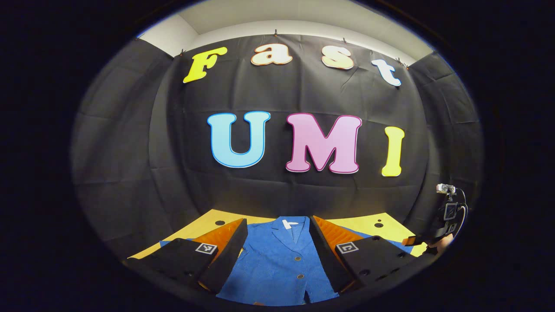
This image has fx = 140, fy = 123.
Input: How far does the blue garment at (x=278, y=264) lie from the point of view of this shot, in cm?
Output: 32.5cm.
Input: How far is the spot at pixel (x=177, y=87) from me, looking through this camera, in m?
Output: 0.624m.
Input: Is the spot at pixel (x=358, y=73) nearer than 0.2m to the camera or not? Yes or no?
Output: No.
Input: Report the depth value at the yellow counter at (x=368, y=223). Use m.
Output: 0.527m.
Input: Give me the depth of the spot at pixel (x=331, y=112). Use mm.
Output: 565mm.
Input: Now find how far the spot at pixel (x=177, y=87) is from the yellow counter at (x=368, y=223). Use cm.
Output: 146.8cm.
